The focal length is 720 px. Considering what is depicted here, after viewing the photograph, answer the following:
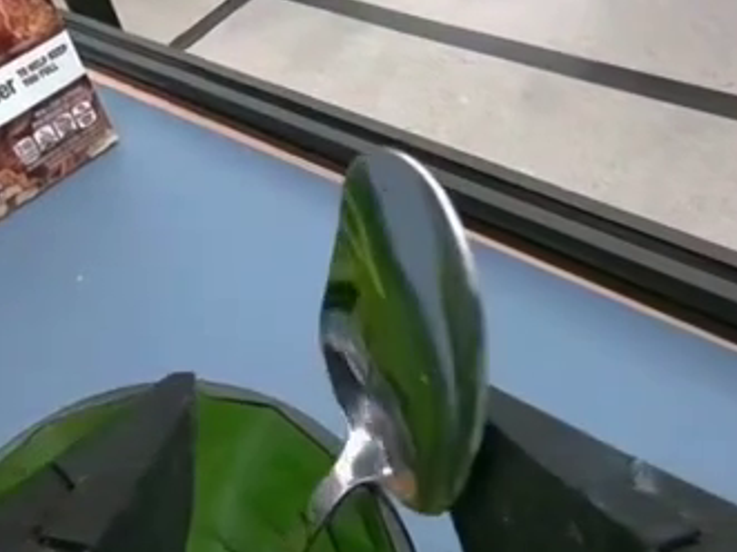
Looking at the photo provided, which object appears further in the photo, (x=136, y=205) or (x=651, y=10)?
(x=651, y=10)

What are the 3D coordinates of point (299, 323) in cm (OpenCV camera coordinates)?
(-2.7, 1.8, 27.1)

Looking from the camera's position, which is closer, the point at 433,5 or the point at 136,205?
the point at 136,205

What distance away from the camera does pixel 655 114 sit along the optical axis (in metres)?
1.528

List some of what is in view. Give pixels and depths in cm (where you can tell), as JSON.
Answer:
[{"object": "spoon", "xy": [404, 326], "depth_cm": 9.5}, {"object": "green cup", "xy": [252, 468]}]

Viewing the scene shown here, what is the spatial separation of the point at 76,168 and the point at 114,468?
30.2 cm

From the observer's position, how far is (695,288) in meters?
0.246

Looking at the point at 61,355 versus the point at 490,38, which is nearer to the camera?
the point at 61,355

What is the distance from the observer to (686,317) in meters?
0.255

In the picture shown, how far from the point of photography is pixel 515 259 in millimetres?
279

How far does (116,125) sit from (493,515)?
12.65 inches

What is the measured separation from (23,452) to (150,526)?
6.6 cm

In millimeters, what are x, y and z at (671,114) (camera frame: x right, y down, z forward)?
(581, -317, 1524)

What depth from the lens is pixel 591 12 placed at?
176.1 cm

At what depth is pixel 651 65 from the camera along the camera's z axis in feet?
5.325

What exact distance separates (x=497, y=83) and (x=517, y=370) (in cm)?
147.5

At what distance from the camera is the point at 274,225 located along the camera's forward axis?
30.3 cm

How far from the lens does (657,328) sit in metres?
0.256
